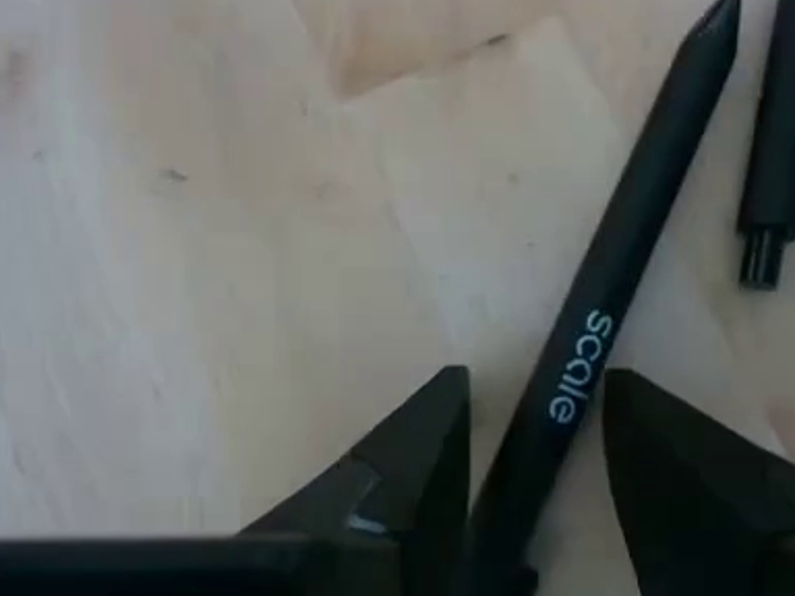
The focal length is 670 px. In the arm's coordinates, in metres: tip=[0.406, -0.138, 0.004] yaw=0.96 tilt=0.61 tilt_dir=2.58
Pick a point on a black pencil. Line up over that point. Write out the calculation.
Black pencil: at (626, 263)
Spot straight below the gripper: (539, 397)
Error right in the picture ≈ 0.012 m
Error up in the picture ≈ 0.018 m
Picture right, in the arm's axes = (cos(yaw), sin(yaw)) = (cos(0.96), sin(0.96)) = (0.574, 0.819)
Picture up, in the arm's axes = (-sin(yaw), cos(yaw)) = (-0.819, 0.574)
Move = error right * picture right + error up * picture up = 0.012 * (0.574, 0.819) + 0.018 * (-0.819, 0.574) = (-0.008, 0.020) m
Goal = tip + move = (0.406, -0.138) + (-0.008, 0.020) = (0.398, -0.118) m
Distance to move = sqrt((-0.008)^2 + 0.020^2) = 0.022 m
Lined up to begin with (within 0.02 m)? 0.022 >= 0.02, so no
